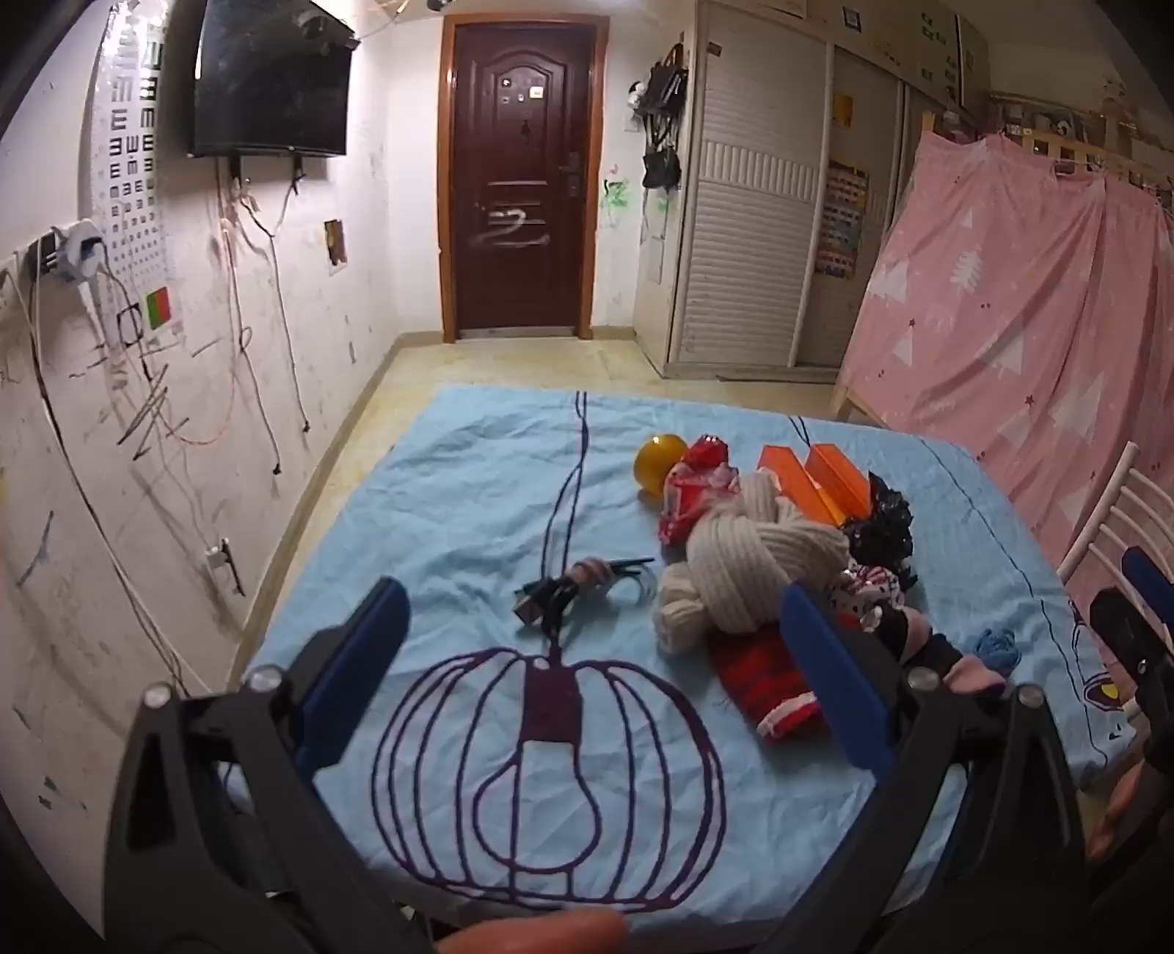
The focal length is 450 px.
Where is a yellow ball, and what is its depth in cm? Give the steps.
Location: (662, 452)
Edge pixels: (642, 488), (671, 434)
Apparent size = √((671 − 642)² + (488 − 434)²) = 61 px
True size ≈ 3.9 cm
Depth = focal length × true size / apparent size = 450 × 3.9 / 61 = 28.8 cm
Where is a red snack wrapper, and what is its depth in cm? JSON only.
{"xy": [703, 478], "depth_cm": 23.6}
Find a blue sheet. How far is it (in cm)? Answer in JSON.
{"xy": [633, 793], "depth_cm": 14.1}
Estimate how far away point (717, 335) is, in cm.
218.8
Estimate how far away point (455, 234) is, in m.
2.240
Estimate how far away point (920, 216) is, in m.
1.252
